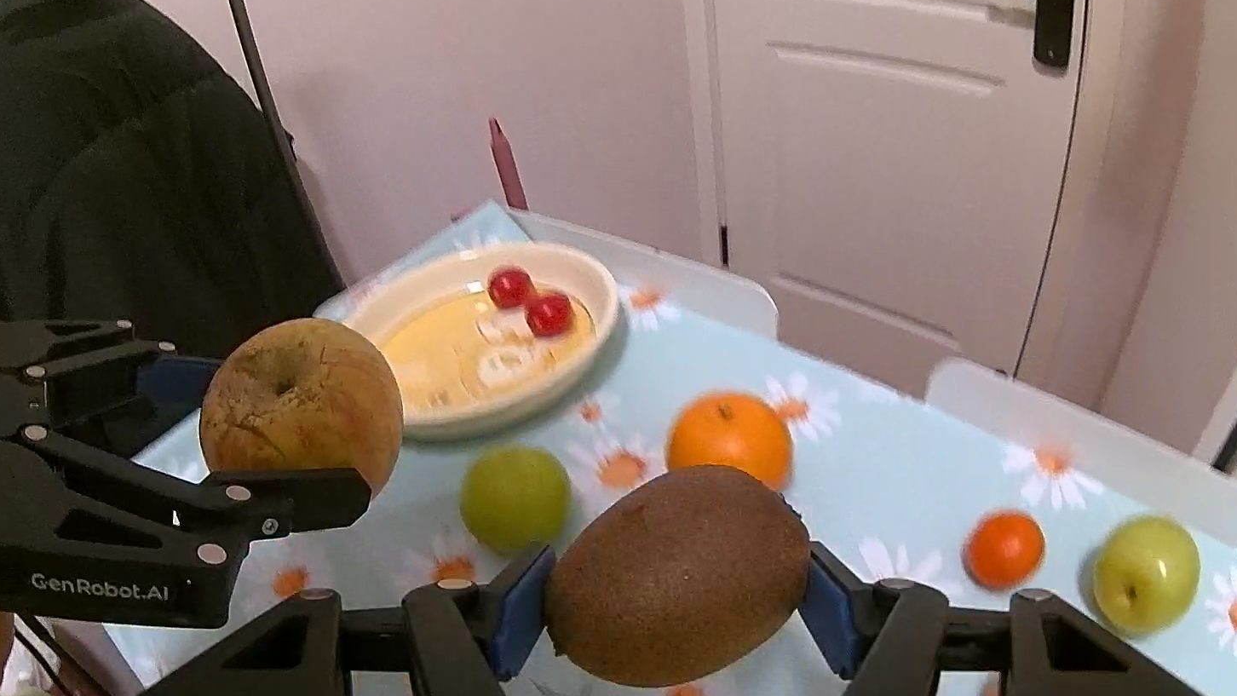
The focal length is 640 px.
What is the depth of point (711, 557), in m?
0.119
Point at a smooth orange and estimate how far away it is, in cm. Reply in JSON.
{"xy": [731, 434], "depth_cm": 28.7}
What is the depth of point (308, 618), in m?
0.077
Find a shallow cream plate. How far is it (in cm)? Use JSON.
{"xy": [606, 304], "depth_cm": 40.5}
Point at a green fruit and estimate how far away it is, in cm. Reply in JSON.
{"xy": [516, 496], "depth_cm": 27.1}
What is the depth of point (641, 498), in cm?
13.2
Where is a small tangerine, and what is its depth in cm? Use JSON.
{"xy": [1005, 549], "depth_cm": 24.6}
